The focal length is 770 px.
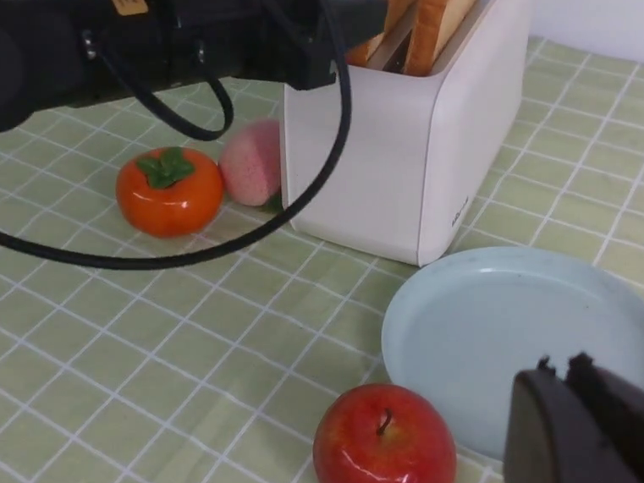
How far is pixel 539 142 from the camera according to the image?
72.5 centimetres

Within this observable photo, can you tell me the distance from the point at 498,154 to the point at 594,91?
0.140 m

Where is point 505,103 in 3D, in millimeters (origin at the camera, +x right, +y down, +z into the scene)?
(149, -112, 641)

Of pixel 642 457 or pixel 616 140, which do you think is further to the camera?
pixel 616 140

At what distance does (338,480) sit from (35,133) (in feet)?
1.782

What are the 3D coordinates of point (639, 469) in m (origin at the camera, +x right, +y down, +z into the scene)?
(0.035, 0.026, 0.090)

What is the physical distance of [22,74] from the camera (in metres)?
0.329

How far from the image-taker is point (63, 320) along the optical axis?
0.593 m

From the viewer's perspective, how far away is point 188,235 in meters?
0.656

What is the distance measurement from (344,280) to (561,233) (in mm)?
180

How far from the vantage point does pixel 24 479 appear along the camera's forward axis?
1.613 feet

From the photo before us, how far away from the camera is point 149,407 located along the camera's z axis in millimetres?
529

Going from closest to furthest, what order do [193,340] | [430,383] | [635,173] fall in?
[430,383]
[193,340]
[635,173]

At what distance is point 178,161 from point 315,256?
0.140m

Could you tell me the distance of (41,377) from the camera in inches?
21.79

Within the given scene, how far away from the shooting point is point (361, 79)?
0.509 metres

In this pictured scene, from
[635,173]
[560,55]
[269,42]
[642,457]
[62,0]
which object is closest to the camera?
[642,457]

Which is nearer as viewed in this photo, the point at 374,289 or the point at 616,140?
the point at 374,289

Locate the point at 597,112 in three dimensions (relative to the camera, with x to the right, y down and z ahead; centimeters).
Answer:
(26.0, -12.3, 75.5)

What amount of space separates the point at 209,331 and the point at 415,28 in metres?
0.263

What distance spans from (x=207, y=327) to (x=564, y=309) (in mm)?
261

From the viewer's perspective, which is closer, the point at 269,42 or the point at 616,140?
the point at 269,42

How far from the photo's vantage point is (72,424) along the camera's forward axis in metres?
0.521
